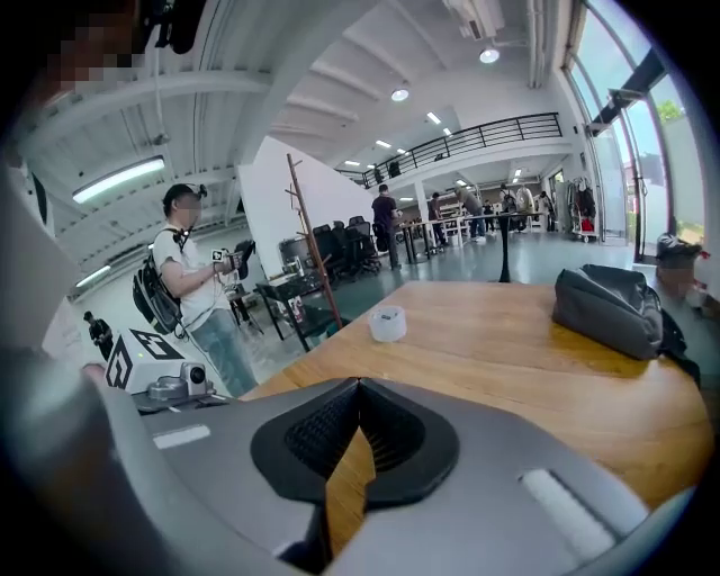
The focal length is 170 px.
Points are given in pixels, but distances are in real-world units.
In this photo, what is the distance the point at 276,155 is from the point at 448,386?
378.0 cm

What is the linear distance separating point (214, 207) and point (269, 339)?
3543 millimetres

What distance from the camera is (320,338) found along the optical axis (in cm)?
157.0

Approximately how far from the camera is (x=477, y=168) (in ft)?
12.812

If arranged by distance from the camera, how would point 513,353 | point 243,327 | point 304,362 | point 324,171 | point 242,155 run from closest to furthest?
point 513,353
point 304,362
point 242,155
point 243,327
point 324,171

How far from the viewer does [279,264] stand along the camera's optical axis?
246.0 centimetres

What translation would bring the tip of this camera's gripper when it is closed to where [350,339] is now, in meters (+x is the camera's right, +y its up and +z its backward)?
(-0.023, -0.093, -0.410)

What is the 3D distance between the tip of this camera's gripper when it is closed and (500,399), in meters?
0.292

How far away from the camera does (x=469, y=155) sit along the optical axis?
3647 mm

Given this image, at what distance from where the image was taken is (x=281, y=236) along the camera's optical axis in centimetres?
247.2

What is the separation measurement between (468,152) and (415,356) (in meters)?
6.180

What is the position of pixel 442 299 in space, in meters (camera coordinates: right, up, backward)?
(0.307, -0.028, -0.594)

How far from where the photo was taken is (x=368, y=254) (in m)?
3.387

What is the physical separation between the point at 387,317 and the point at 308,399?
17.44 inches

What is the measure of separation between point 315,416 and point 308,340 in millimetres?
1555

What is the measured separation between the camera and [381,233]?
123.92 inches

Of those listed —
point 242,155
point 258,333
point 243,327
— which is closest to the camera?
point 242,155

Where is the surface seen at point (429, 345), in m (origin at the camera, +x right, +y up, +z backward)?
(0.172, -0.133, -0.395)

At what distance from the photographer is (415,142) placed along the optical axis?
4.386m

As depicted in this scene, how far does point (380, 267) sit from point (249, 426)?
3.565 m

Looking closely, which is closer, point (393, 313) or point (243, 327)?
point (393, 313)

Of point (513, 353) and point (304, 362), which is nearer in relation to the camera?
point (513, 353)

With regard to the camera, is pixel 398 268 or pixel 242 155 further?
pixel 398 268

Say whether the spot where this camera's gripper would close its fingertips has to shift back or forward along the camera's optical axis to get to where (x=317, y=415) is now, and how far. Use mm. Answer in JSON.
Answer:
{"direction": "back", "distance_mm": 43}

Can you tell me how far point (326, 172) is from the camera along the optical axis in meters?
3.564

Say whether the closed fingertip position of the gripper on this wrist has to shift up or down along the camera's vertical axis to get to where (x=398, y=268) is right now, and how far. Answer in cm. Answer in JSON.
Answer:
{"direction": "up", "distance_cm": 50.4}

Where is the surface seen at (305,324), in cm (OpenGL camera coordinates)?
(-54.7, -32.4, -164.5)
